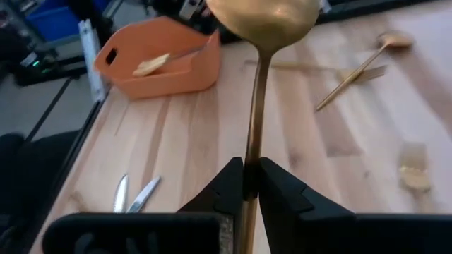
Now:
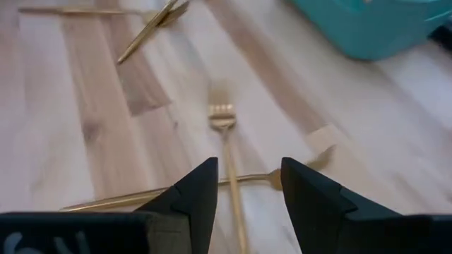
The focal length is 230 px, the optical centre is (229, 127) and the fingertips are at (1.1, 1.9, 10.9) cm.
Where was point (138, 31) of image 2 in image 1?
[333, 85]
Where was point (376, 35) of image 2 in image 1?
out of view
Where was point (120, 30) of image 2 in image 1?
[316, 83]
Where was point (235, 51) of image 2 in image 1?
[432, 117]
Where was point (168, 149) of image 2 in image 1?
[358, 192]
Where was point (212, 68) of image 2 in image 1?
[404, 129]
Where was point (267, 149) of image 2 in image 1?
out of view
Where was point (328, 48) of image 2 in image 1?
out of view
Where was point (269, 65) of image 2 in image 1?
out of view
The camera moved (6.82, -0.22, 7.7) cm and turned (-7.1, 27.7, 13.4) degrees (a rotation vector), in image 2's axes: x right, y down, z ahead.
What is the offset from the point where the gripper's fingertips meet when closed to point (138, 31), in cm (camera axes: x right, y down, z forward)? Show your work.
In image 1: (333, 85)
Lens distortion: small
Corrected for the turn = (333, 85) rotated by (7.1, -27.7, -13.4) degrees = (203, 50)
Parallax in x = 203 - 138 = 65 px
Pixels from centre = 203 - 229 = -26 px
Depth = (focal length * move right - pixels from centre * move ahead) / parallax = (230 * 6.82 - (-26) * 7.7) / 65 = (1568.6 - (-200.2)) / 65 = 1768.8 / 65 = 27.2 cm
Right of the camera ≈ -10.9 cm
Down from the camera ≈ -11.5 cm
From the fingertips = (right, down, depth) - fingertips = (-10.9, -11.5, 27.2) - (1.1, 1.9, 10.9) = (-12.0, -13.4, 16.3) cm
Would closing now pinch that exact spot? no
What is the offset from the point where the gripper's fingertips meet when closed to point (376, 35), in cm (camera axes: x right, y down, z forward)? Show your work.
In image 1: out of view, so can't triangulate
Estimated depth ≈ 21.1 cm
Right of the camera ≈ 13.7 cm
Down from the camera ≈ -8.6 cm
From the fingertips = (right, down, depth) - fingertips = (13.7, -8.6, 21.1) - (1.1, 1.9, 10.9) = (12.6, -10.5, 10.2) cm
Would closing now pinch that exact spot? no
